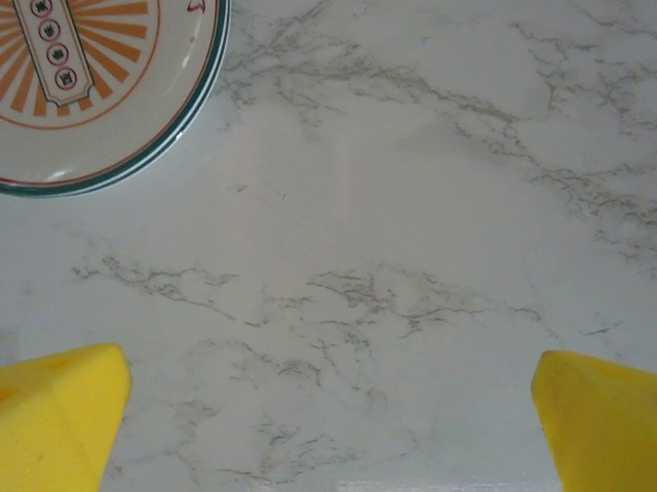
### If I'm looking through this camera, how far away is point (26,427)? Tell me briefly.
About 2.6 in from the camera.

### What depth would a depth sensor at the camera report for point (189,457)? Tell me briefly.
That's 9.2 in.

### What is the range offset of point (107,277) behind point (18,374)? Tell me briefly.
Around 6.2 in deeper.

